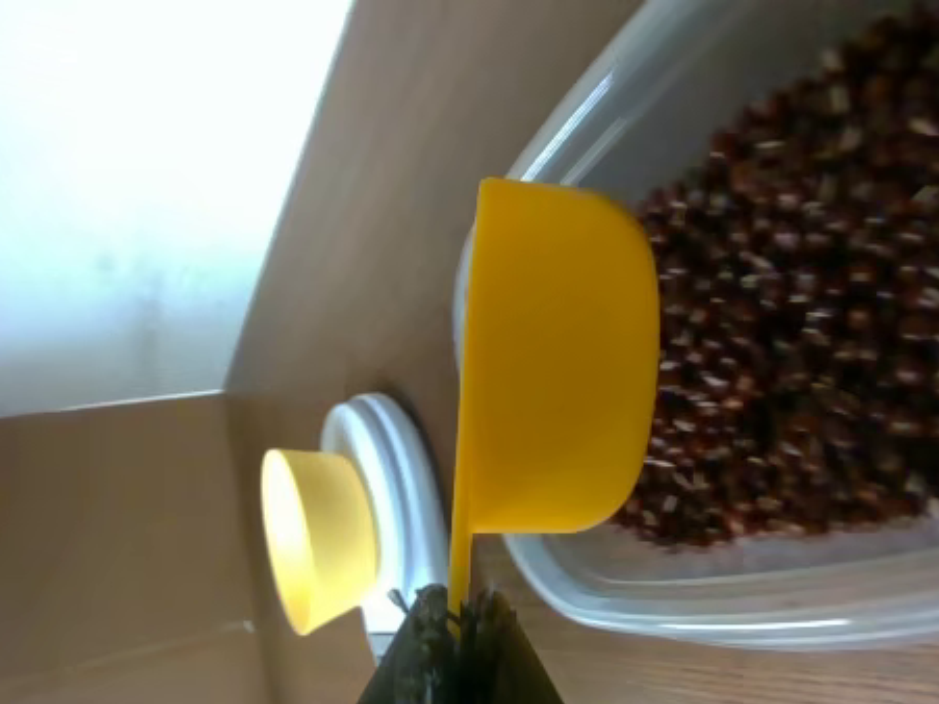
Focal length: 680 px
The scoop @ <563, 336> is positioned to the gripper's right.
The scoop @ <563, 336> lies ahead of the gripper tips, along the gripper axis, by 22 millimeters.
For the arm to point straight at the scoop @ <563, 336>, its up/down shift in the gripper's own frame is 34 millimeters up.
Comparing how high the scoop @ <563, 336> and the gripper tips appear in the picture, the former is higher.
